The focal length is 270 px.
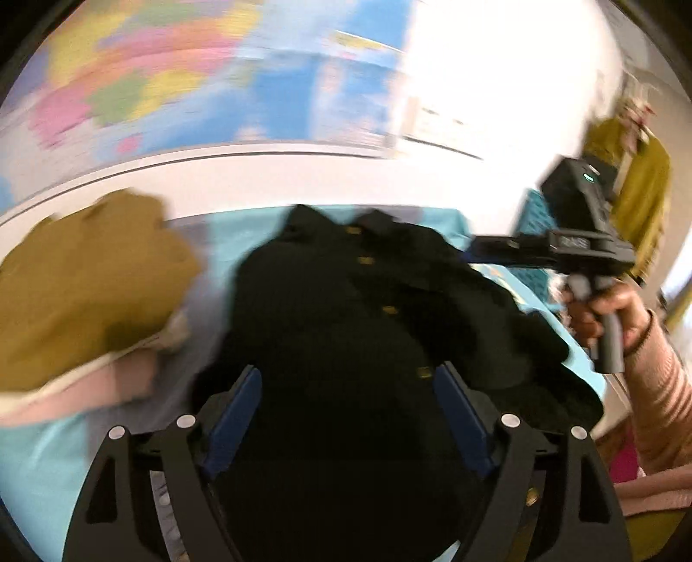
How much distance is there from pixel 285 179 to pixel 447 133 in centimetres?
30.1

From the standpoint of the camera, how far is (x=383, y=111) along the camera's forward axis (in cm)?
32.4

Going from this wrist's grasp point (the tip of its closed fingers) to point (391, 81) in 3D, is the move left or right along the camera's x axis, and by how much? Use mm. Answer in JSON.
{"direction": "right", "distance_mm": 62}

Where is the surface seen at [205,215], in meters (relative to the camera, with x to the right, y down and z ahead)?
(-0.195, -0.110, 0.311)

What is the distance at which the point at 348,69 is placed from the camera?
0.851ft

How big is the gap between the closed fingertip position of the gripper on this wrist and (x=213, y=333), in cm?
15.3

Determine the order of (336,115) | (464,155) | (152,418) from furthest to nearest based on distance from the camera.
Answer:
(464,155), (336,115), (152,418)

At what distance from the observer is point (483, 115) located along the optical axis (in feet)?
1.261

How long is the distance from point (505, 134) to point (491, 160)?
0.254ft

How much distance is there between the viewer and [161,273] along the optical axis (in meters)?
0.174

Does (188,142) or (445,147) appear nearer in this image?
(188,142)

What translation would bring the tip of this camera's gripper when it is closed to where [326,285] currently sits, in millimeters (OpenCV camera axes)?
(-23, -46, 150)

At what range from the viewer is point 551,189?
16.9 centimetres

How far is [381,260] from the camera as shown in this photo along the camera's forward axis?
33.4 centimetres

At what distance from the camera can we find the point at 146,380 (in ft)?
0.528

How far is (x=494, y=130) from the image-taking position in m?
0.418

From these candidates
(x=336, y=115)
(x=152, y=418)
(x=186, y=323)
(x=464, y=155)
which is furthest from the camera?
(x=464, y=155)

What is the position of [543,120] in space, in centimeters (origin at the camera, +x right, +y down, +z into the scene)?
(51.4, -46.5, 44.1)

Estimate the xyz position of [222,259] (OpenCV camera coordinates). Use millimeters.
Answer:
(-167, -49, 322)

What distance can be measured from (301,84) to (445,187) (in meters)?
0.339

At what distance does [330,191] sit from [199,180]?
196 mm

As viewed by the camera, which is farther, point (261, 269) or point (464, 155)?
point (464, 155)

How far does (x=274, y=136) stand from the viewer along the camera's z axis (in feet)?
0.951

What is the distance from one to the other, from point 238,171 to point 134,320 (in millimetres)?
238

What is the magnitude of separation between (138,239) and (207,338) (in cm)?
11.1

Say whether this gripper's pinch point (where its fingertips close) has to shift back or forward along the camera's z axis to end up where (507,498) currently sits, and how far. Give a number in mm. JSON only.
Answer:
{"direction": "back", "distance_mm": 91}

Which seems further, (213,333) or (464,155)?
(464,155)
